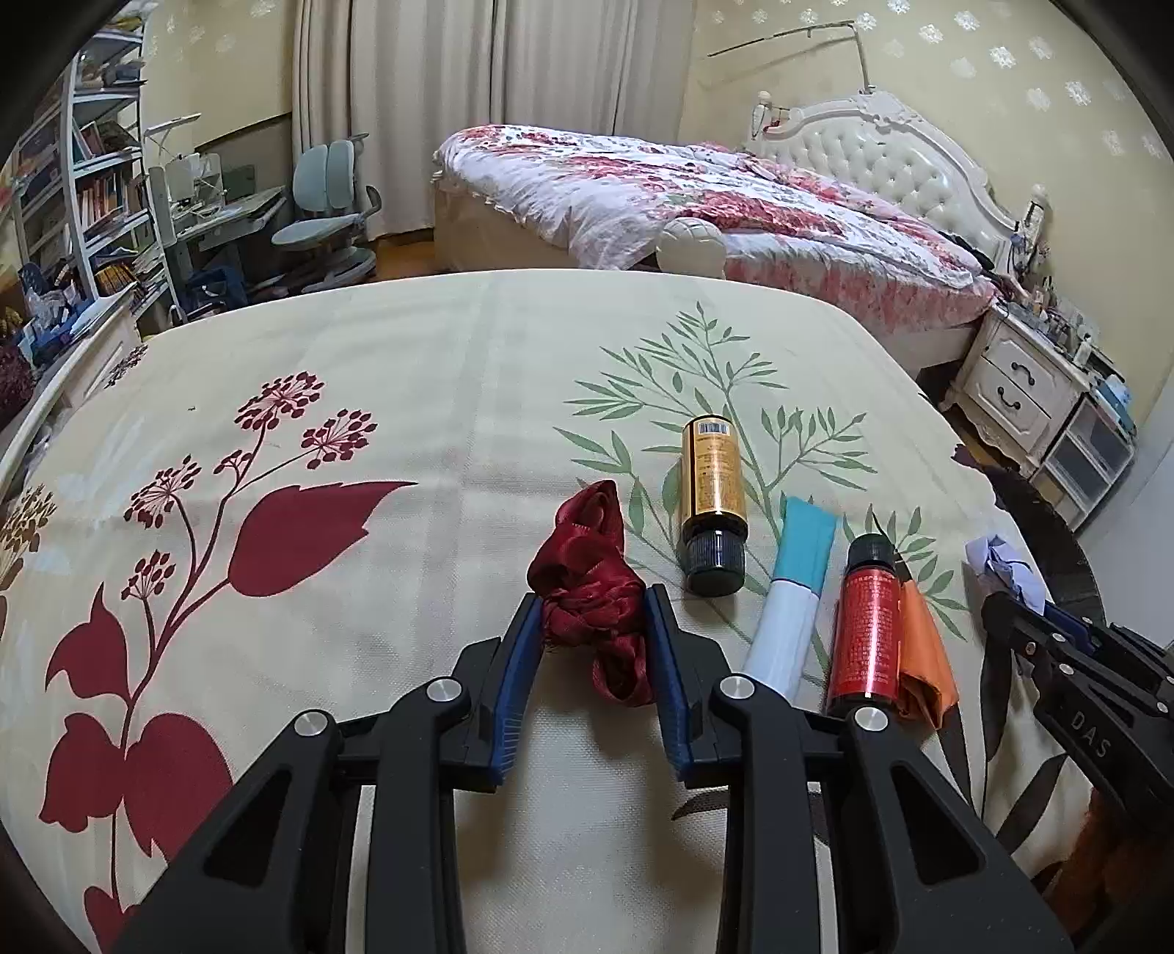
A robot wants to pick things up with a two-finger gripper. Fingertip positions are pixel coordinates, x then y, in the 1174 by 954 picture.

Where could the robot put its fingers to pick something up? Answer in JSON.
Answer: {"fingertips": [[649, 502], [760, 518]]}

